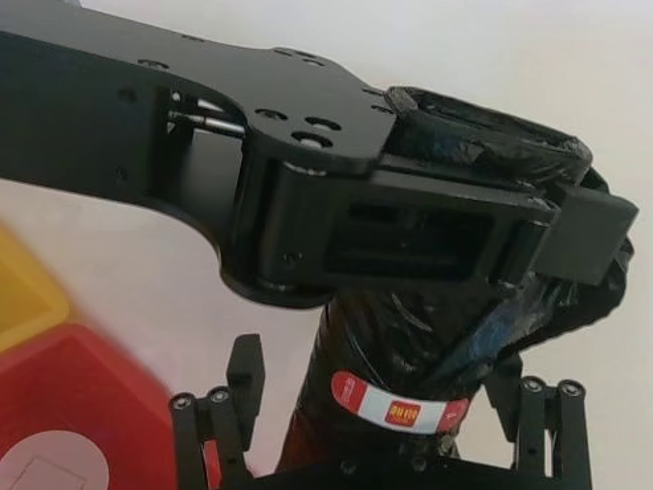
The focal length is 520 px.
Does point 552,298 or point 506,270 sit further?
point 552,298

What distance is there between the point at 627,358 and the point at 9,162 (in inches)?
9.50

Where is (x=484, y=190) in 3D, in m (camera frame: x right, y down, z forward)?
(0.026, -0.009, 0.084)

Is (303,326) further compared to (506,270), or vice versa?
(303,326)

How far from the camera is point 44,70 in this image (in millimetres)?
76

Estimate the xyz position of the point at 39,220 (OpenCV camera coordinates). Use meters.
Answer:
(-0.187, -0.016, 0.346)

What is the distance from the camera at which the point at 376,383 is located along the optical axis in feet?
0.40

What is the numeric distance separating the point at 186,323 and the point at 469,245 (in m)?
0.27

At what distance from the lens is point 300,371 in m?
0.30

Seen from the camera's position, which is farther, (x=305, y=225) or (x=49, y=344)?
(x=49, y=344)

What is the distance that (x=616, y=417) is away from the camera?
235 mm

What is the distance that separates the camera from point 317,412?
14.0 centimetres

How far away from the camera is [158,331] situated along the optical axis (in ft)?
1.09

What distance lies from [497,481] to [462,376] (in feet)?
0.07

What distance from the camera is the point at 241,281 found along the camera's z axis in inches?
3.06

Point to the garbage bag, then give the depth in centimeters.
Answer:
(457, 350), 11.4 centimeters

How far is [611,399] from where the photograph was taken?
0.23 meters

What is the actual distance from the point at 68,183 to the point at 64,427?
29.8cm
